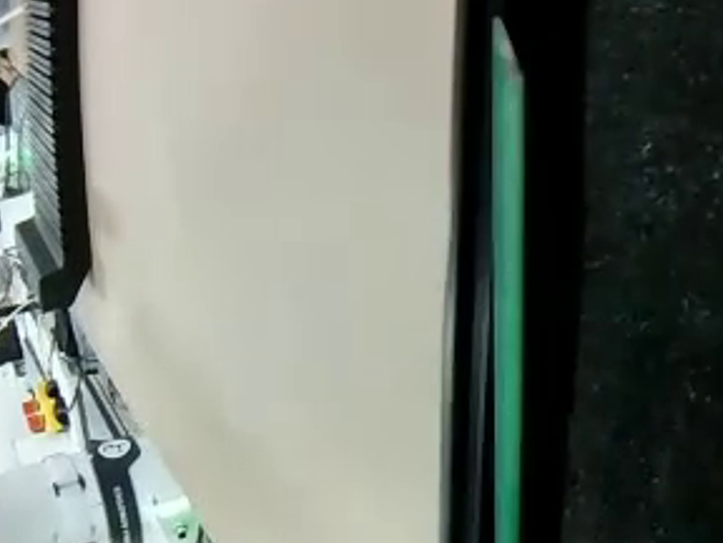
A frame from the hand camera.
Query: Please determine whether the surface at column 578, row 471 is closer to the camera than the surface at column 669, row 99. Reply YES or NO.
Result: NO
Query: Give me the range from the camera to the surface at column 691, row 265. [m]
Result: From where the picture was taken, the surface at column 691, row 265 is about 0.146 metres away.
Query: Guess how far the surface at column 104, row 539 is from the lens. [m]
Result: In camera coordinates, the surface at column 104, row 539 has a depth of 0.934 metres.
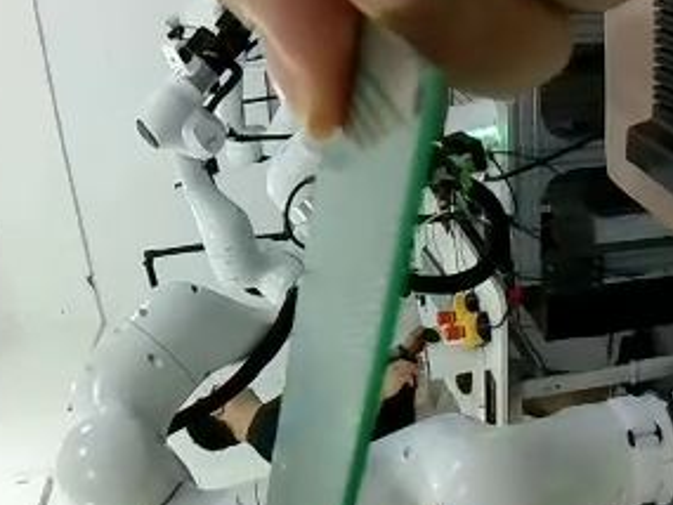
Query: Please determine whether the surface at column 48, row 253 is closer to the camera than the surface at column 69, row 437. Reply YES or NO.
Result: NO
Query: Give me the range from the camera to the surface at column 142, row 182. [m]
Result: From where the picture was taken, the surface at column 142, row 182 is about 5.280 metres away.
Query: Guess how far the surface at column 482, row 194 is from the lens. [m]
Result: In camera coordinates, the surface at column 482, row 194 has a depth of 1.873 metres.
